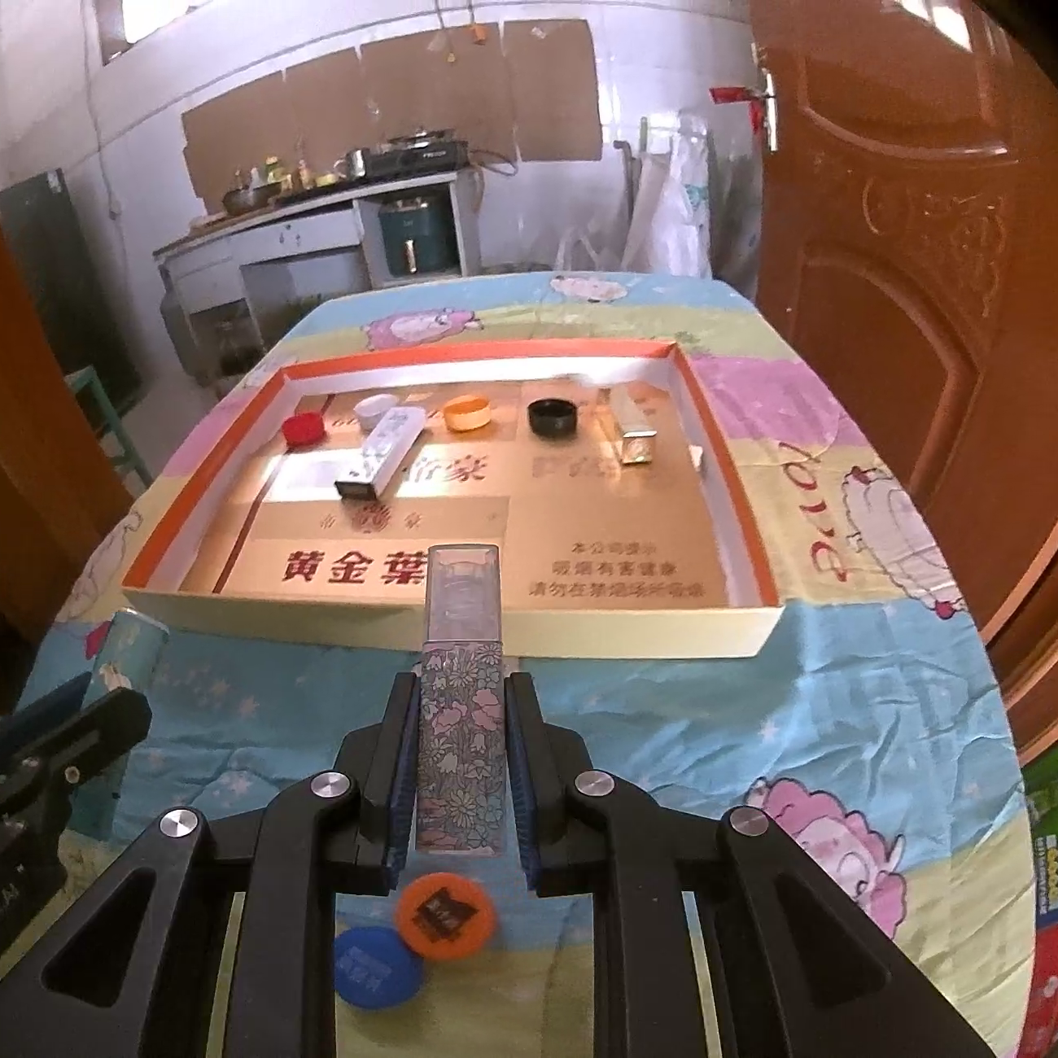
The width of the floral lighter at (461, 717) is 19 mm.
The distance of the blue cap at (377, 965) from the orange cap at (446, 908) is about 29 mm.
